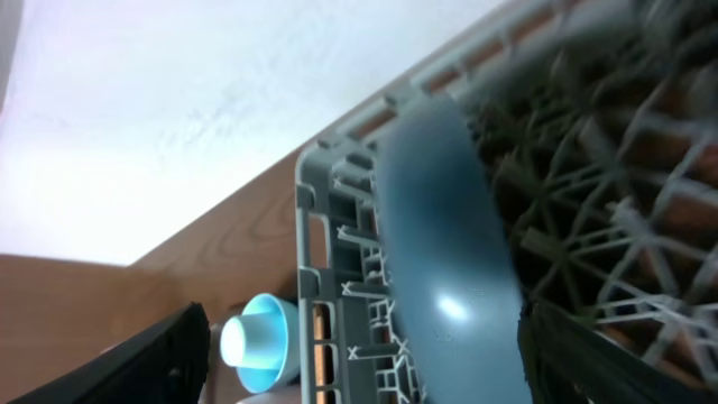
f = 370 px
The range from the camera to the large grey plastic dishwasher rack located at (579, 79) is 29.4 cm.
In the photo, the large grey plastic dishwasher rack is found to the right of the gripper.
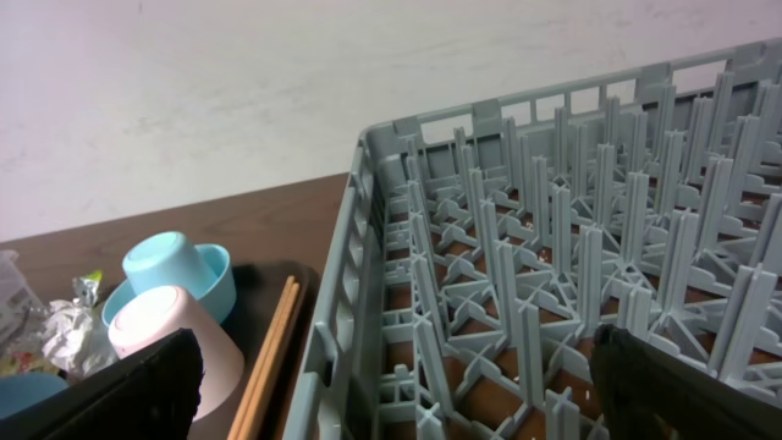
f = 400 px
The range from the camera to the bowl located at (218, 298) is 35.3 cm.
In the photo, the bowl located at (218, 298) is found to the left of the gripper.
